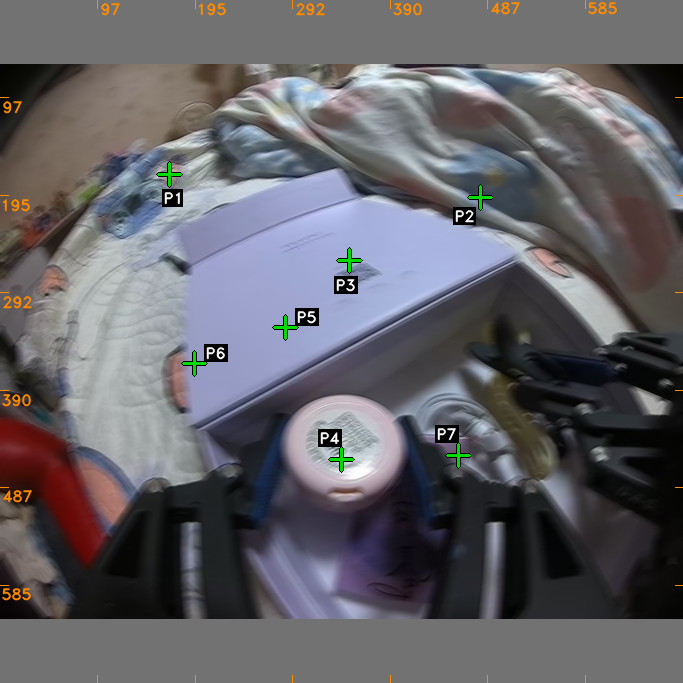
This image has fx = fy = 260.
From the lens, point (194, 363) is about 14 cm away.
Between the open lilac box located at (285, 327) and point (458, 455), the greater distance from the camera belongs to the open lilac box located at (285, 327).
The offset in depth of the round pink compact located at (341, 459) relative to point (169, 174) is -30 cm.
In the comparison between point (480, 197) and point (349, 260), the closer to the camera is point (349, 260).
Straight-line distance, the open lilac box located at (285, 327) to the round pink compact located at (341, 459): 8 cm.
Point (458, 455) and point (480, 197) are 32 cm apart.
